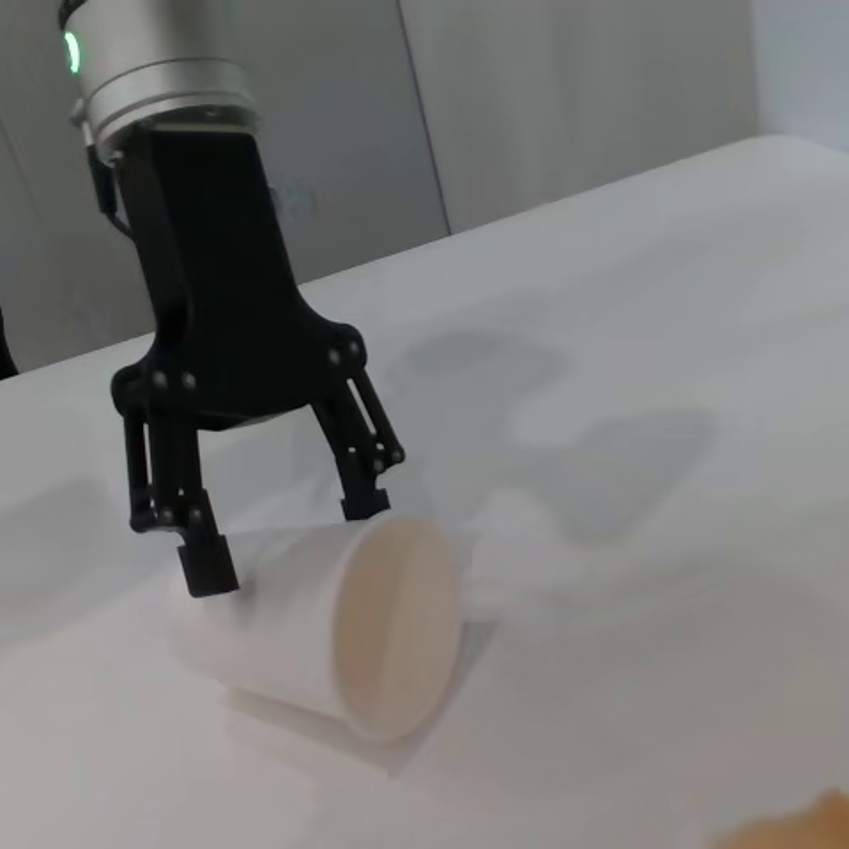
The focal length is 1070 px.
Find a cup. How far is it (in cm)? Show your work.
Location: (354, 627)
Edge pixels: (285, 702), (355, 522)
Apparent size = √((355 − 285)² + (702 − 522)²) = 193 px
Real size ≈ 6.1 cm
Distance = focal length × real size ÷ apparent size = 1070 × 6.1 ÷ 193 = 33.8 cm
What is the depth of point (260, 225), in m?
0.34
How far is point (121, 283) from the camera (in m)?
1.88
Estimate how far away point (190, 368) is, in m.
0.32
